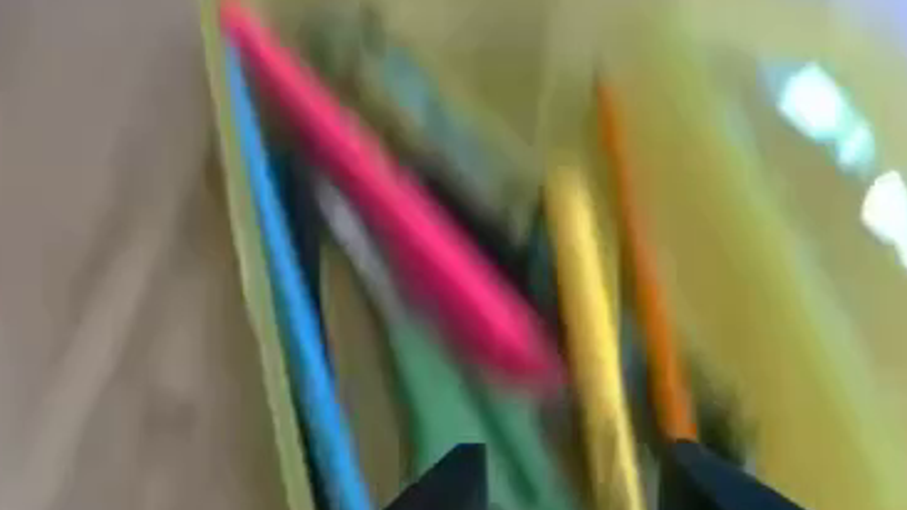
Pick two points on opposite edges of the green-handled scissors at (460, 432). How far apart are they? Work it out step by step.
Actual size ≈ 3.1 cm
Endpoints: (416, 447), (533, 408)
Size in pixels = sqrt((533 - 416)^2 + (447 - 408)^2) = 123 px
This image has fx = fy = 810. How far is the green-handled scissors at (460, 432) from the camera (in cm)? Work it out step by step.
Depth = focal length * actual size / size in pixels = 810 * 3.1 / 123 = 20.4 cm
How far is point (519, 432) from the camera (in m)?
0.196
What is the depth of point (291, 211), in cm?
20.5
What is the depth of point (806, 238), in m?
0.282
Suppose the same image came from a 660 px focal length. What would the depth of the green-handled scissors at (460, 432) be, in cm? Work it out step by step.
Depth = focal length * actual size / size in pixels = 660 * 3.1 / 123 = 16.6 cm
